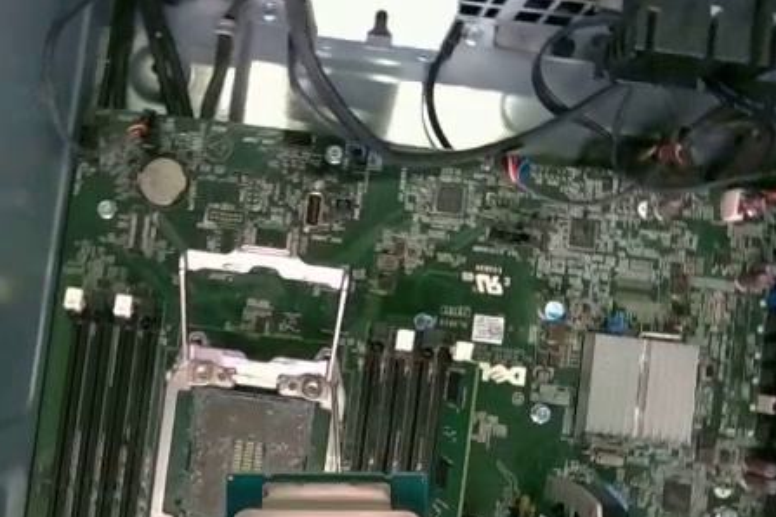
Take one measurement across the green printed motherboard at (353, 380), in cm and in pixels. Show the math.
Real span ≈ 30.1 cm
Opposite edges: (45, 369), (755, 395)
Span in the image = √((755 − 45)² + (395 − 369)²) = 710 px
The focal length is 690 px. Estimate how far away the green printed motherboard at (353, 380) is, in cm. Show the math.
Depth = focal length × real span ÷ span in the image = 690 × 30.1 ÷ 710 = 29.3 cm
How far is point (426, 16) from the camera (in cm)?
21.7
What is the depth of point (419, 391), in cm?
28.7
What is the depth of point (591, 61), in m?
0.313
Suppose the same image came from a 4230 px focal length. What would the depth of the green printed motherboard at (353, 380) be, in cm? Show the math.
Depth = focal length × real span ÷ span in the image = 4230 × 30.1 ÷ 710 = 179.3 cm
